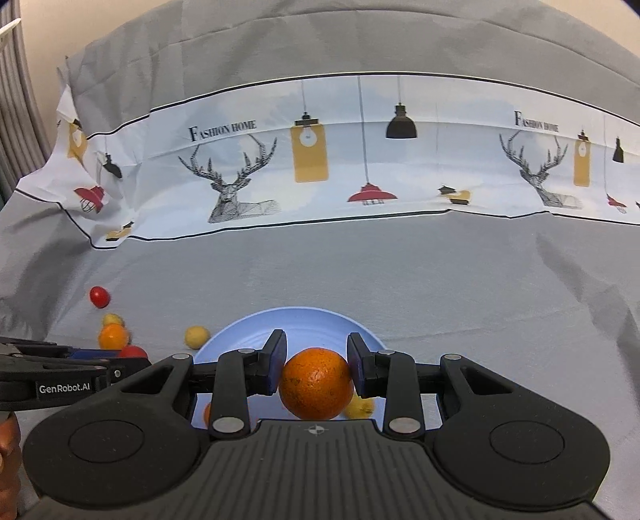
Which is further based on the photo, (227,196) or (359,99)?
(227,196)

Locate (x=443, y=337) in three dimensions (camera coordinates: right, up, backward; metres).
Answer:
(0.133, -0.073, -0.292)

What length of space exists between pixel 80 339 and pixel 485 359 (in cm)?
51.2

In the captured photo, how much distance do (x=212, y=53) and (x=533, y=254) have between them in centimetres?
62.9

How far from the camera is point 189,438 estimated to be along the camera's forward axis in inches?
1.97

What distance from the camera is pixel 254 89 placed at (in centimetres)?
46.1

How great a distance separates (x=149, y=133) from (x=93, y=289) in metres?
0.329

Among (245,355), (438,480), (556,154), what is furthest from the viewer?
(556,154)

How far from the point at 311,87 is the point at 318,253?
0.999ft

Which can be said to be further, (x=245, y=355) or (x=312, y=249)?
(x=312, y=249)

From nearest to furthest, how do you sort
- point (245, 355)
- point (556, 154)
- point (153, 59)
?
point (245, 355)
point (153, 59)
point (556, 154)

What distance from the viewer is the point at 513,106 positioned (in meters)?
0.429

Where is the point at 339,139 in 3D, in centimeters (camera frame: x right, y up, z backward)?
(4.0, 23.4, -50.8)

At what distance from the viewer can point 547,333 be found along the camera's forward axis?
0.877ft

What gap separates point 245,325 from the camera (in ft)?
0.990

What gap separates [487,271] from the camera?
0.345m

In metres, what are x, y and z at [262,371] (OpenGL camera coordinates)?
(-0.019, -0.035, -0.097)

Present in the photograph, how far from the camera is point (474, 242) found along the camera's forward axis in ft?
1.261

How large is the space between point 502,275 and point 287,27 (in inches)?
20.72

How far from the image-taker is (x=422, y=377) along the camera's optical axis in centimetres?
8.8

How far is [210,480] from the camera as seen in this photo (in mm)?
40

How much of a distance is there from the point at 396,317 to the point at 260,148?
1.302ft

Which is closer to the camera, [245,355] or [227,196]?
[245,355]
